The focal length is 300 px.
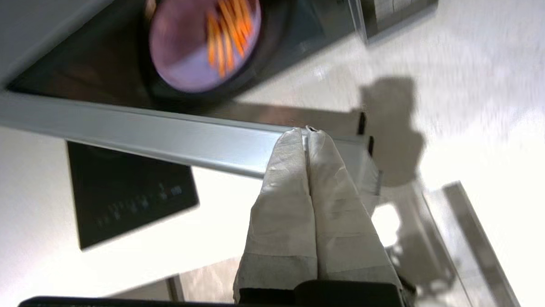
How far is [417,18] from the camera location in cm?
42.0

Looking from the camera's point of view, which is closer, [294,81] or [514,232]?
[514,232]

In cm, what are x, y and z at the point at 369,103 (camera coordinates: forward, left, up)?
(43.4, -14.3, 7.4)

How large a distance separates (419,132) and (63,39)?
0.418 meters

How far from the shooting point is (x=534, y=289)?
344mm

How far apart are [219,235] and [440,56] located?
0.433 metres

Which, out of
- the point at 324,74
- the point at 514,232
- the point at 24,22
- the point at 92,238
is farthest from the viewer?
the point at 92,238

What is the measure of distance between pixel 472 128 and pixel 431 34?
143mm

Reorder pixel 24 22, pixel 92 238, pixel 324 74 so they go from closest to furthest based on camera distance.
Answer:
pixel 24 22 < pixel 324 74 < pixel 92 238

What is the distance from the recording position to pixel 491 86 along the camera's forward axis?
377mm

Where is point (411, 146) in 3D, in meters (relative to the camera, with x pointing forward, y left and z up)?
(0.407, -0.193, 0.010)

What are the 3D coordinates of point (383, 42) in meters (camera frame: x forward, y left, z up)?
(0.435, -0.165, 0.164)

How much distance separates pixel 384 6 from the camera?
35.5 centimetres

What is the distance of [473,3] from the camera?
39.5 centimetres

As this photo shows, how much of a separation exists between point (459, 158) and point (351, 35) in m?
0.236

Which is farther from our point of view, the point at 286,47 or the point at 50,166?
the point at 50,166

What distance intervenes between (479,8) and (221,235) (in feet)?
1.654

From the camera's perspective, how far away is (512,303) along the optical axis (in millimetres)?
354

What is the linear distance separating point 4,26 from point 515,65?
57.5 centimetres

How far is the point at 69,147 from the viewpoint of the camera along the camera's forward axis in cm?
65.7

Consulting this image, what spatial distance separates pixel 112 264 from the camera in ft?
1.900

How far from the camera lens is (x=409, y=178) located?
0.405 metres

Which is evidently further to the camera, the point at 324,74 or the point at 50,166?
the point at 50,166
